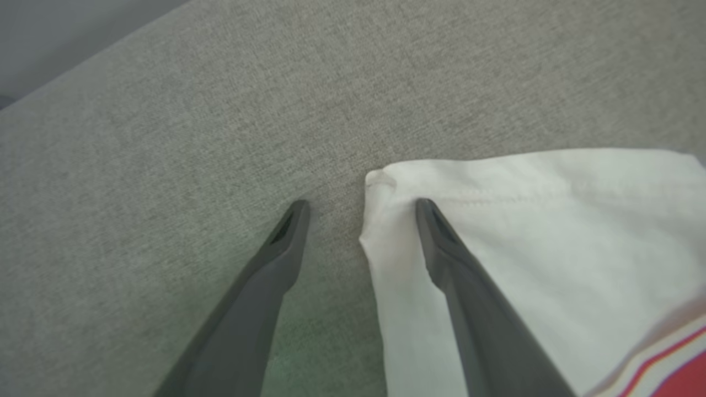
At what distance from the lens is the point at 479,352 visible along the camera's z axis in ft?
0.194

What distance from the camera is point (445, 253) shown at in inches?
3.22

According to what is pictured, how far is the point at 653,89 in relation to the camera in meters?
0.104

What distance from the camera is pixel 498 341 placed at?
2.28 inches

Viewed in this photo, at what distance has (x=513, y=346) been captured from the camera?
56mm

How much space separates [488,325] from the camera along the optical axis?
61mm

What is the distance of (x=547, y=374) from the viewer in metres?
0.050

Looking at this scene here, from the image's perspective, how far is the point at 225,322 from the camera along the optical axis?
0.198 feet
